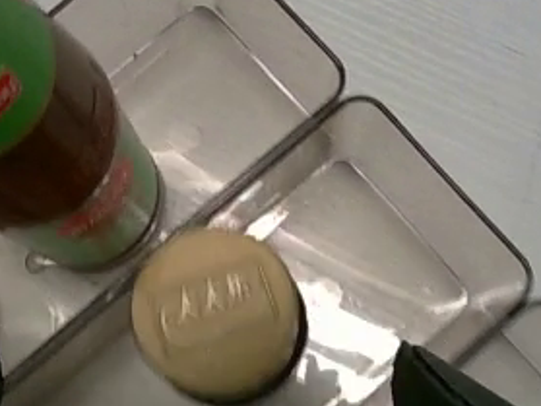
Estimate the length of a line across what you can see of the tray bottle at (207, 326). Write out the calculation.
Physical size ≈ 2.7 cm
Opposite edges: (160, 374), (278, 255)
Apparent size = sqrt((278 - 160)^2 + (374 - 255)^2) = 168 px
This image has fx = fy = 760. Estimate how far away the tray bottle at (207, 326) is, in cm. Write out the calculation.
Depth = focal length * physical size / apparent size = 760 * 2.7 / 168 = 12.2 cm
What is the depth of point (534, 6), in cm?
28.7
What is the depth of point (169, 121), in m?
0.286
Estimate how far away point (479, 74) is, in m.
0.285
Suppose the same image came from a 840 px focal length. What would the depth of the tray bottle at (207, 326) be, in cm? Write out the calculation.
Depth = focal length * physical size / apparent size = 840 * 2.7 / 168 = 13.5 cm
